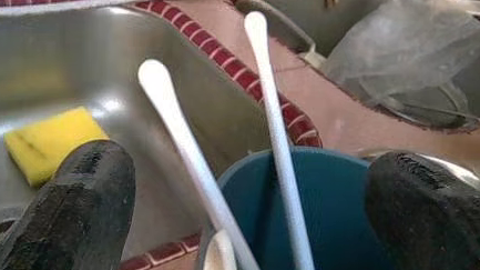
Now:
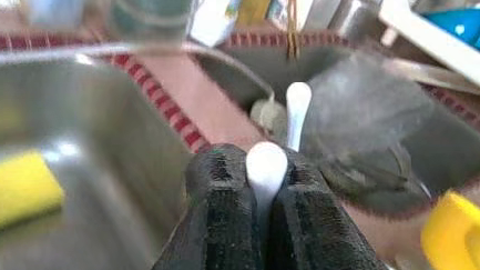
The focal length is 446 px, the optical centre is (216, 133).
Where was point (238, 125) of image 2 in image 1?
[280, 55]
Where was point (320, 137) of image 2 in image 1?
[365, 79]
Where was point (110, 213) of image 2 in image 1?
[158, 162]
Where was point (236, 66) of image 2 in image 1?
[274, 12]
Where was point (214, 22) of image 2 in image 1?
out of view
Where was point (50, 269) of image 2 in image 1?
hidden
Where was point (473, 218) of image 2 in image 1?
out of view
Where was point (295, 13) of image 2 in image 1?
out of view
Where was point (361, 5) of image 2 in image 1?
out of view
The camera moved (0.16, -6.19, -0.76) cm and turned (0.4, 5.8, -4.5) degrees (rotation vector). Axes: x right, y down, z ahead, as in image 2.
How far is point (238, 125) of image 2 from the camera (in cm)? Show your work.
Same point in image 1: (280, 55)
Lens distortion: small
Corrected for the turn = (280, 55) rotated by (-0.4, -5.8, 4.5) degrees = (240, 62)
Shift in y = 62 - 125 = -63 px
Pixels from centre = 62 - 133 = -71 px
Depth = (focal length · move down - pixels from centre · move ahead) / shift = (446 · (-6.19) - (-71) · (-0.76)) / (-63) = (-2760.74 - 53.96) / (-63) = -2814.7 / (-63) = 44.7 cm
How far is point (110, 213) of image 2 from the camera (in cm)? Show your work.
Same point in image 1: (158, 162)
Lens distortion: small
Corrected for the turn = (158, 162) rotated by (-0.4, -5.8, 4.5) degrees = (109, 159)
Shift in y = 159 - 213 = -54 px
Pixels from centre = 159 - 133 = 26 px
Depth = (focal length · move down - pixels from centre · move ahead) / shift = (446 · (-6.19) - 26 · (-0.76)) / (-54) = (-2760.74 - (-19.76)) / (-54) = -2740.98 / (-54) = 50.8 cm
